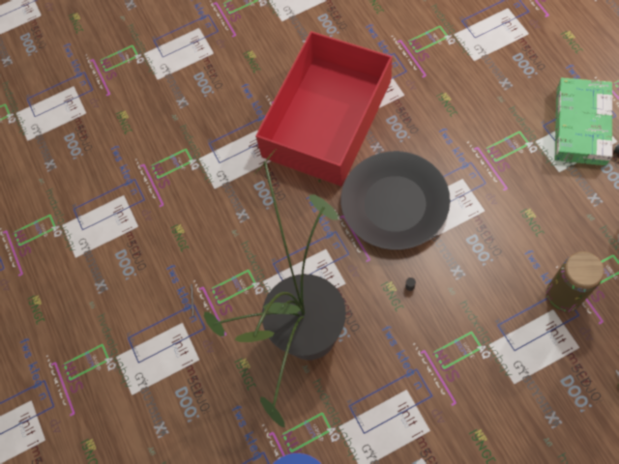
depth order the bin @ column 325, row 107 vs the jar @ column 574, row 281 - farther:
the bin
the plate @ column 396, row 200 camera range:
1.33 meters
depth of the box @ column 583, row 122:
1.33 meters
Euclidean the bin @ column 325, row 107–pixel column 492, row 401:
0.63 meters
